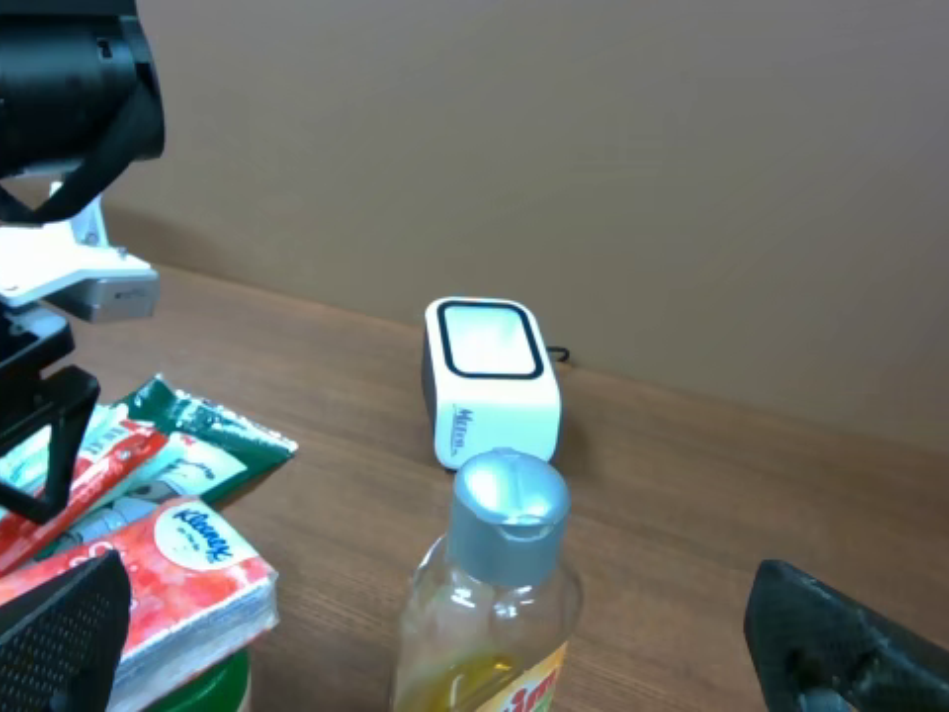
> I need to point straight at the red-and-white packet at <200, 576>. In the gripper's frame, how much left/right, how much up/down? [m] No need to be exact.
left by 0.07 meters and down by 0.07 meters
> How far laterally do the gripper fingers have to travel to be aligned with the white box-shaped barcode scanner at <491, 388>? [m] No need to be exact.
right by 0.03 meters
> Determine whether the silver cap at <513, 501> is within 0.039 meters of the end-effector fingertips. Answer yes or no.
no
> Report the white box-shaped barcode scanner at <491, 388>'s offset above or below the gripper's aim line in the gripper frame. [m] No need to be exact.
down by 0.13 meters
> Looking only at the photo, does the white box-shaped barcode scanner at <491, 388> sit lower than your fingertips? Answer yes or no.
no
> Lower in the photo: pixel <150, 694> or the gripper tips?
pixel <150, 694>
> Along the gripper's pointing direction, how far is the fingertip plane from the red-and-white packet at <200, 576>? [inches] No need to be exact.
about 3 inches
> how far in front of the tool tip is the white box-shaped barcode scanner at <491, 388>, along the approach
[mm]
about 324 millimeters
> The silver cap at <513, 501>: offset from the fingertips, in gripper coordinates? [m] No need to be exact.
right by 0.02 meters, down by 0.03 meters and forward by 0.06 meters
